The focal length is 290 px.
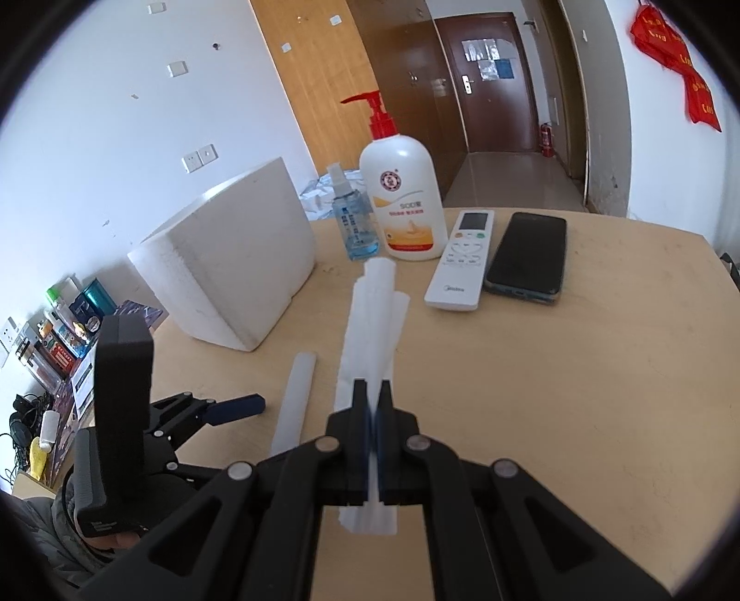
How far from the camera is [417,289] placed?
0.290 m

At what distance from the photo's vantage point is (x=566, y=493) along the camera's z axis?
114mm

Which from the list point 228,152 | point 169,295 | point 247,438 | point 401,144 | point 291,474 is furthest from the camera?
point 228,152

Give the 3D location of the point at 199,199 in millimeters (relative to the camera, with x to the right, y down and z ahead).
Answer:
(-262, -176, 348)

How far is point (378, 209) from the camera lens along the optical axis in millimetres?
301

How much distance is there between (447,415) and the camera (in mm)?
183

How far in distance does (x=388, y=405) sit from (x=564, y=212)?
0.394m

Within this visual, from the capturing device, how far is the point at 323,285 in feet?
1.153

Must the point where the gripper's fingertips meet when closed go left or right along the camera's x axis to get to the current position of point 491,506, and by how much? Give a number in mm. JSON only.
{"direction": "right", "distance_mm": 32}

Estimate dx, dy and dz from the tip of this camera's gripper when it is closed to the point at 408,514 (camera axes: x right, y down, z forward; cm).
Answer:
(2.2, 8.5, 1.1)

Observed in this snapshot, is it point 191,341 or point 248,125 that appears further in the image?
point 248,125

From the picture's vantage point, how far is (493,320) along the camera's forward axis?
23.1 cm

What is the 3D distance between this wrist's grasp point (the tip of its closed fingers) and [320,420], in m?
0.102

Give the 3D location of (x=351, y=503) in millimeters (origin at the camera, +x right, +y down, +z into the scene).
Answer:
(-6, 55, 69)

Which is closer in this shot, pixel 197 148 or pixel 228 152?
pixel 197 148

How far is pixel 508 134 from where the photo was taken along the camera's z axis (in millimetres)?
2851

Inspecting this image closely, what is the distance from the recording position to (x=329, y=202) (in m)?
1.381

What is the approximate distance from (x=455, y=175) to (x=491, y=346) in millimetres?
2933

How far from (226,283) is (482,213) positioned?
0.315 metres

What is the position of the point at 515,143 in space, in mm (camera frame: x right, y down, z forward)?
(1918, -2273, 2898)

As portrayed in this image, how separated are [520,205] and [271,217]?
2.186 metres

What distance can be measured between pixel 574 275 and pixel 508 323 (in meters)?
0.104

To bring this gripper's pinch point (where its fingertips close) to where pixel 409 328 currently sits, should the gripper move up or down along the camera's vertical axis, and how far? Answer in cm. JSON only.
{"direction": "up", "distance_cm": 2.4}

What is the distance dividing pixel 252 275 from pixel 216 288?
48 millimetres

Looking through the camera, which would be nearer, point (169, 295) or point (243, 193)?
point (243, 193)

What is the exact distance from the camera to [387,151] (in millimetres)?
244

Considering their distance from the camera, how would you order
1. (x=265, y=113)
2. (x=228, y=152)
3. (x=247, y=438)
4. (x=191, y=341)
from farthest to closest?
1. (x=265, y=113)
2. (x=228, y=152)
3. (x=191, y=341)
4. (x=247, y=438)
